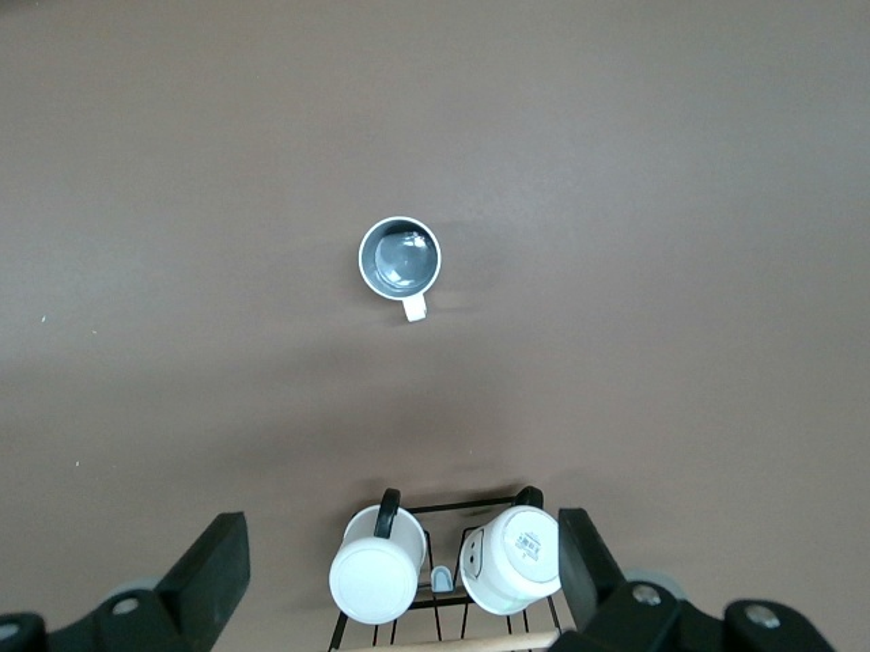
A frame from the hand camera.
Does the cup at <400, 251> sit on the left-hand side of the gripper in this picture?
yes
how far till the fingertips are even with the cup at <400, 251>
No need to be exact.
~44cm
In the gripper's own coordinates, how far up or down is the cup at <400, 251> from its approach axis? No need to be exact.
up: 9cm
